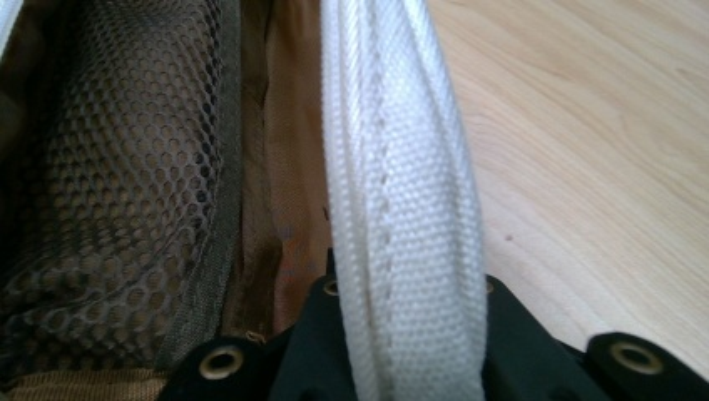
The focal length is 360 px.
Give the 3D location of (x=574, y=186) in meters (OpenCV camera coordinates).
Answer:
(0.138, -0.009, 0.226)

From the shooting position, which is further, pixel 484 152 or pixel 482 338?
pixel 484 152

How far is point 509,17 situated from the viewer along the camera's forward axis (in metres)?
0.302

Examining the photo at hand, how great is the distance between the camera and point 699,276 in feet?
0.638

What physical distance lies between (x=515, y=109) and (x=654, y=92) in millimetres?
94

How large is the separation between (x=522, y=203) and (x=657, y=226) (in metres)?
0.075

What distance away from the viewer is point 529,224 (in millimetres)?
219

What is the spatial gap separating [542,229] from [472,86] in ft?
0.396

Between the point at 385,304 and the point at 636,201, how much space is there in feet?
0.750

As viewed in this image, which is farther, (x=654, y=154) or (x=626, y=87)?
(x=626, y=87)

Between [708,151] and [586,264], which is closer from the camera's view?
[586,264]

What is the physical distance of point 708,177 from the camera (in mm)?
219

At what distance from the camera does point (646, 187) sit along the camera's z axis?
0.220 meters

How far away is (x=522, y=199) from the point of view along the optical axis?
227mm

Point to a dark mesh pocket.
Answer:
[126,184]

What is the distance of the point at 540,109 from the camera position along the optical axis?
0.256 meters

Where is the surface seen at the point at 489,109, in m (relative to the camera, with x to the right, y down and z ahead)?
(0.097, -0.065, 0.261)

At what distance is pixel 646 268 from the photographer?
199mm
